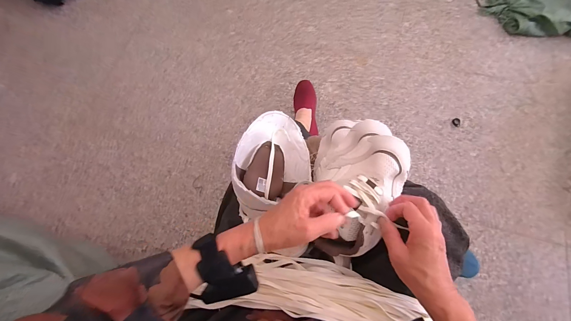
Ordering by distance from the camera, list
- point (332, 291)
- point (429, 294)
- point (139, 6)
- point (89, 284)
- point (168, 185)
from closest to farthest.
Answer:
point (89, 284) → point (429, 294) → point (332, 291) → point (168, 185) → point (139, 6)

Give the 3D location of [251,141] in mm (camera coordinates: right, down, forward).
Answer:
(-64, -36, 472)

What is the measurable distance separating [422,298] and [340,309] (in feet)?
0.397

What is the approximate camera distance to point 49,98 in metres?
0.951

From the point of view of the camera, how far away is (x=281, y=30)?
109.7cm

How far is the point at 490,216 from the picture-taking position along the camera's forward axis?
82.8 cm

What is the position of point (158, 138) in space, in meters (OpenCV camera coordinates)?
(-0.478, -0.082, 0.952)

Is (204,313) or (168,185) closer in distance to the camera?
(204,313)

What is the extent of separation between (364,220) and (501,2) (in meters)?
1.295

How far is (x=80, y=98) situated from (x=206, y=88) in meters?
0.477

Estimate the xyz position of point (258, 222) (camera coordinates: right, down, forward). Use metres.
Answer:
(-0.033, 0.075, 0.309)

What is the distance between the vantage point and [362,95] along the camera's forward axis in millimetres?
979

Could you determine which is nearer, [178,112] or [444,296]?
[444,296]

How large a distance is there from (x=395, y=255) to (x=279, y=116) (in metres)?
0.325

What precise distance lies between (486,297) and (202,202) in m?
0.937

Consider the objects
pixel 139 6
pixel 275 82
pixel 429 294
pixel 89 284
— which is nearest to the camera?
pixel 89 284

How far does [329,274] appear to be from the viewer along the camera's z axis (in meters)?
0.405

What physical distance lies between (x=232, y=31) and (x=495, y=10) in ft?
3.661

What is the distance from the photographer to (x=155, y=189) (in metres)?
0.893

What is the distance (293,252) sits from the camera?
0.433m

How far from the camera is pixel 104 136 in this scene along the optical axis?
94.5 cm

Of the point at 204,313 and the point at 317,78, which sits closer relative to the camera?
the point at 204,313

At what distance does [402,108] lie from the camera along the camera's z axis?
3.154 feet
